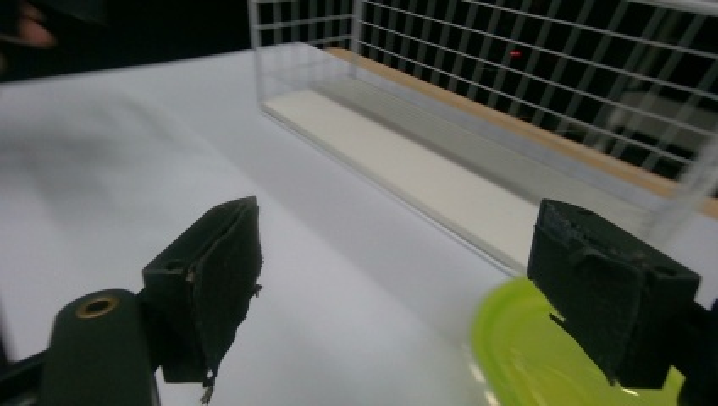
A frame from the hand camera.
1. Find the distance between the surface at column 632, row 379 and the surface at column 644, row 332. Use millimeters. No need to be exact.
9 mm
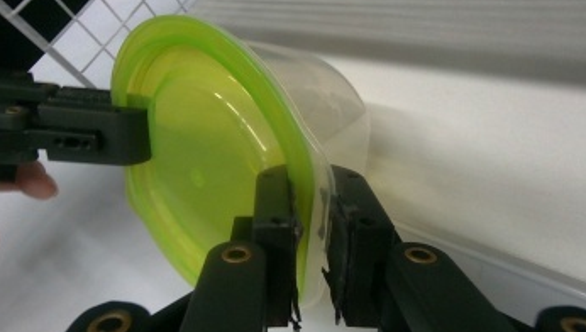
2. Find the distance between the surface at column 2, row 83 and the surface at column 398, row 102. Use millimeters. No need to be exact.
179 mm
